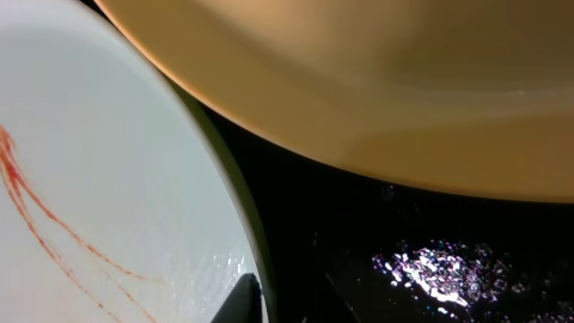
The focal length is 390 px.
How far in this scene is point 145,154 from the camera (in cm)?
10.8

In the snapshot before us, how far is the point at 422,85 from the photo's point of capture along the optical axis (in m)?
0.079

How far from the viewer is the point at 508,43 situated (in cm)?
7.3

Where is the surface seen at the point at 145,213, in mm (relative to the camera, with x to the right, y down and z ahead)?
(-42, 15, 114)

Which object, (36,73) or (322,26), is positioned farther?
(36,73)

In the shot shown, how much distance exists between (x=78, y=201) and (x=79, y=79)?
0.130ft

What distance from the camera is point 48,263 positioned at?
0.136 m

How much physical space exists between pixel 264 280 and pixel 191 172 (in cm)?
3.5

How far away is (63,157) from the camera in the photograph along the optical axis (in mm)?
119

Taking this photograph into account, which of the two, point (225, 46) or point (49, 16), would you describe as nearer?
point (225, 46)

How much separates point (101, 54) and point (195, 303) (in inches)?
3.03

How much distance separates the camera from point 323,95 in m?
0.081

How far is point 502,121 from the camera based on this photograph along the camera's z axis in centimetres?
7.2

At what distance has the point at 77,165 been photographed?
0.118 meters

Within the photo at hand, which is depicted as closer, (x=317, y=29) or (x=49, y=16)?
(x=317, y=29)

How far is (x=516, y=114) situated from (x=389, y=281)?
0.054m

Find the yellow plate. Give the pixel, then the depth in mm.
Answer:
(396, 54), 79 mm

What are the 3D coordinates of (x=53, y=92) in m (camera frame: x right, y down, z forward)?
(-0.070, -0.021, 0.114)
